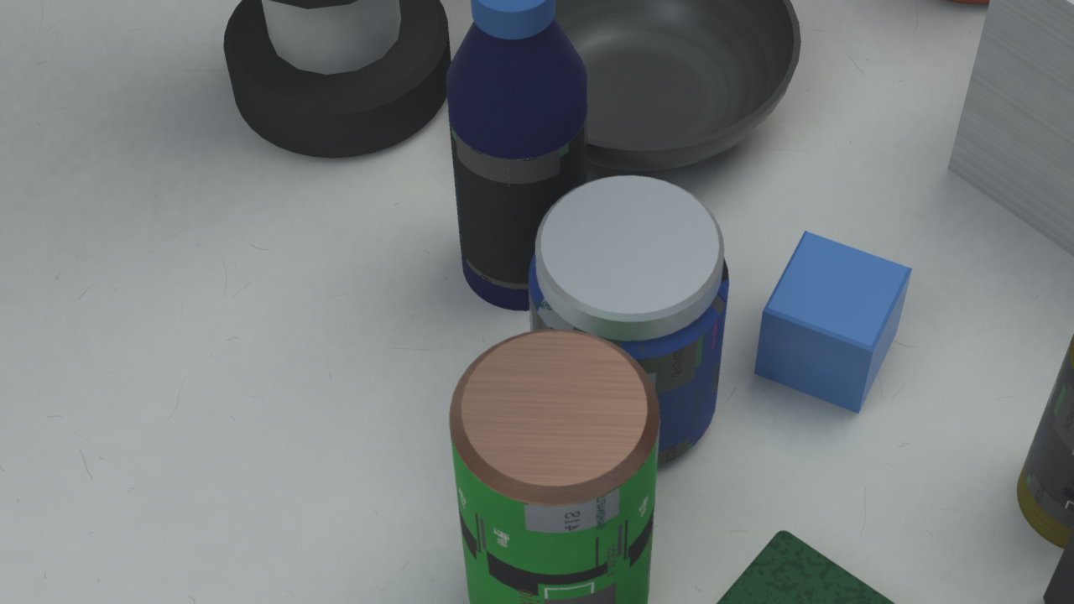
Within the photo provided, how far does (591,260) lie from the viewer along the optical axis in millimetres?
601

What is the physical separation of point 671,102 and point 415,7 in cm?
12.3

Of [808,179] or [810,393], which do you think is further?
[808,179]

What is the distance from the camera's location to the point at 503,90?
619mm

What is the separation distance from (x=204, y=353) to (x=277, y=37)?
14.4cm

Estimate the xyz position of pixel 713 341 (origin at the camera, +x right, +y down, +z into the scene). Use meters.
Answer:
(0.063, 0.014, 0.619)

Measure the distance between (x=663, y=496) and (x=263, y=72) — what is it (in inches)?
10.18

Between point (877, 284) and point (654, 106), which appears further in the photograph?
point (654, 106)

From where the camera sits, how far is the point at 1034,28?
2.187 feet

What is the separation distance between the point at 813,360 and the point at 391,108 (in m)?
0.22

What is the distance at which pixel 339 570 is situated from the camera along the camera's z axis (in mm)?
641

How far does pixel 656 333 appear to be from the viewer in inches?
23.40

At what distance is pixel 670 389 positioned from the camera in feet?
2.03

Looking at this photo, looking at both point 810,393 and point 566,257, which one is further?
point 810,393

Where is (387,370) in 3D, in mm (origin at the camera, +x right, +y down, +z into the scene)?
(-60, 28, 696)

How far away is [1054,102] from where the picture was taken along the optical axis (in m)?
0.68

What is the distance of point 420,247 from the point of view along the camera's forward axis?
0.73m

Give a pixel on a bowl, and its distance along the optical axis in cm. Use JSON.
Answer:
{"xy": [678, 75], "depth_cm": 78.8}

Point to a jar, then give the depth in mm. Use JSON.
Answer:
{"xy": [640, 289], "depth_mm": 593}
